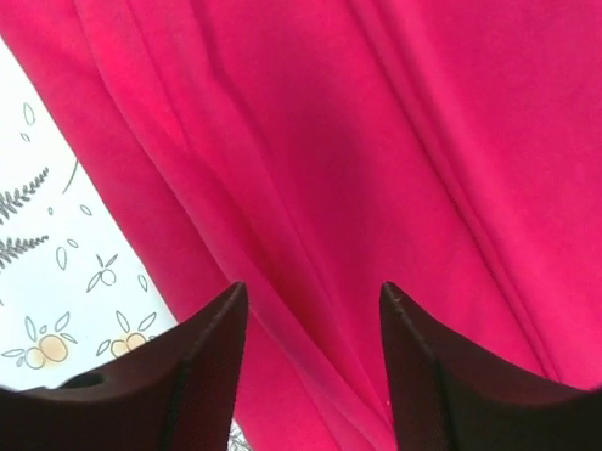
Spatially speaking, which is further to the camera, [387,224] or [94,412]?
[387,224]

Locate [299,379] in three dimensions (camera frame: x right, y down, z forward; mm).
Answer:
(0, 66, 204)

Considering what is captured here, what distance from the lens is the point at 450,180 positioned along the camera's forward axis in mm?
186

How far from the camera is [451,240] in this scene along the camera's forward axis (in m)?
0.192

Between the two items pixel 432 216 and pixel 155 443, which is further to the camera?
pixel 432 216

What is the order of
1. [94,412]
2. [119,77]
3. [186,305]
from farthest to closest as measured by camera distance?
[186,305], [119,77], [94,412]

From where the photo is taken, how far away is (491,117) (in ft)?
0.601

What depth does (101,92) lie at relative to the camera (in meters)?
0.183

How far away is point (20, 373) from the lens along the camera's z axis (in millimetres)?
212

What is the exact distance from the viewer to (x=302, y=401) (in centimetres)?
20.5

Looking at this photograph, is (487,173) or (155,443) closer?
(155,443)

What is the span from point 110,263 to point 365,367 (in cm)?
11.7

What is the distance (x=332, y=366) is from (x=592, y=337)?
110 mm

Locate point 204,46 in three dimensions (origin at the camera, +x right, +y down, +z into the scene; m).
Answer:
(-0.036, -0.066, 0.179)

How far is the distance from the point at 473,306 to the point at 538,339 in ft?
0.101

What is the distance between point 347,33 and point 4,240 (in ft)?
0.537

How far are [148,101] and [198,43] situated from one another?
28mm

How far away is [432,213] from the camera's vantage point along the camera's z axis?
0.627 ft

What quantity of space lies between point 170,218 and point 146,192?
0.014m

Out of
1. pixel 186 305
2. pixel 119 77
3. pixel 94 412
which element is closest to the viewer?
pixel 94 412

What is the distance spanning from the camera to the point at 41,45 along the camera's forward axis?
7.12 inches

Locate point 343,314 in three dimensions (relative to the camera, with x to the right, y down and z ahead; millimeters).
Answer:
(18, 37, 198)

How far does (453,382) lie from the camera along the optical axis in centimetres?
7.3
